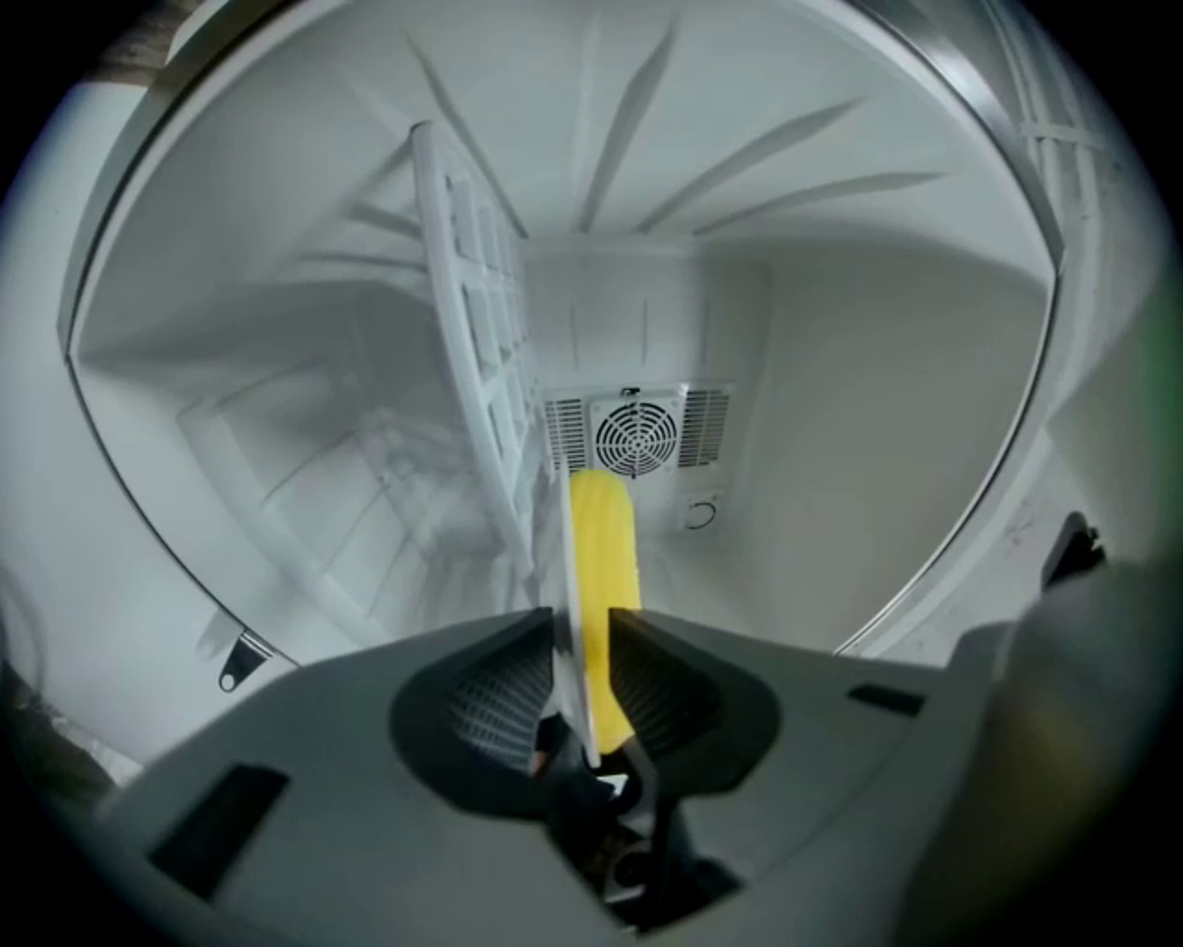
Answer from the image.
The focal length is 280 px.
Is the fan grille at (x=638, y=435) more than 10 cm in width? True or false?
false
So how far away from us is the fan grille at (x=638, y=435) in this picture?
That's 26.1 cm.
